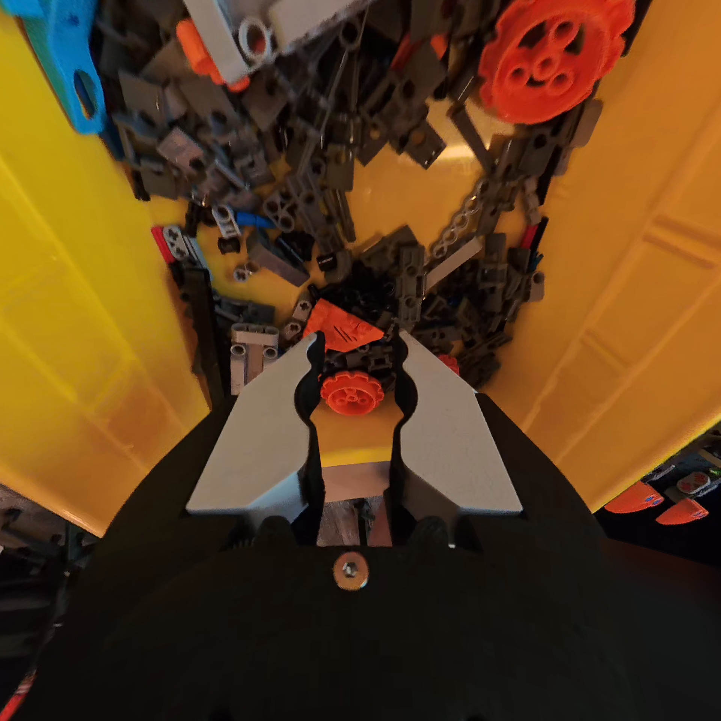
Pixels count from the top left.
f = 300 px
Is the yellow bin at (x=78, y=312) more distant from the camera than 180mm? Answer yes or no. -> No
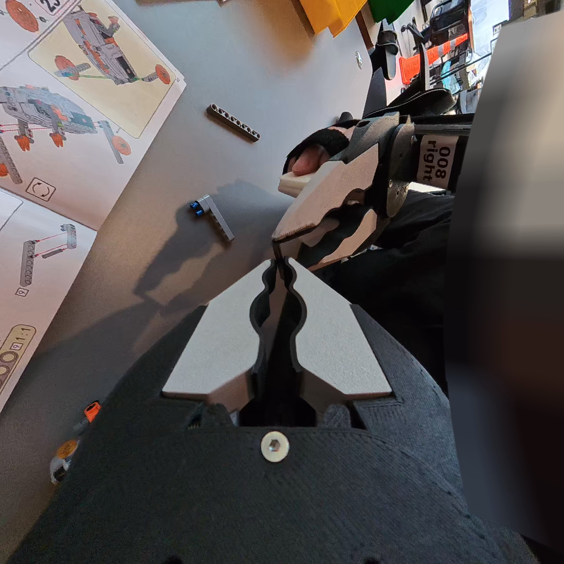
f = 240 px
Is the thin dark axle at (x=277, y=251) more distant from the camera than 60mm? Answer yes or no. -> Yes
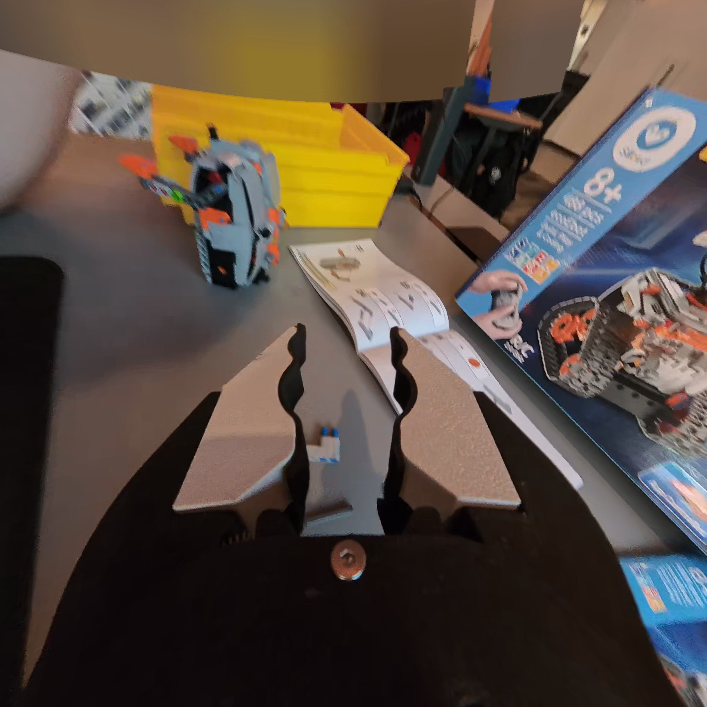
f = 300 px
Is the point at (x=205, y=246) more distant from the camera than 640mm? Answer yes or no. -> No
